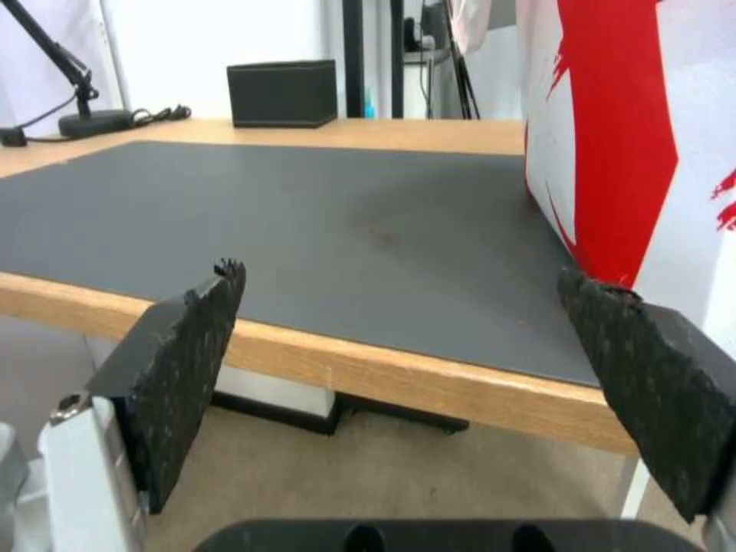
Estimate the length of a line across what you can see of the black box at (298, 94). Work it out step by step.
Real size ≈ 22.5 cm
Edge pixels: (230, 98), (336, 93)
Size in the image = sqrt((336 - 230)^2 + (98 - 93)^2) = 106 px
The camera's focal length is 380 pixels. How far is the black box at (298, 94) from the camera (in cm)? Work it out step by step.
Distance = focal length * real size / size in the image = 380 * 22.5 / 106 = 80.7 cm
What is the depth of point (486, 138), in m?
0.642
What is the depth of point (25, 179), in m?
0.550
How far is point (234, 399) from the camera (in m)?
1.322
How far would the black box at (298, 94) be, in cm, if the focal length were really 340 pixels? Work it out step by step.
Distance = focal length * real size / size in the image = 340 * 22.5 / 106 = 72.2 cm
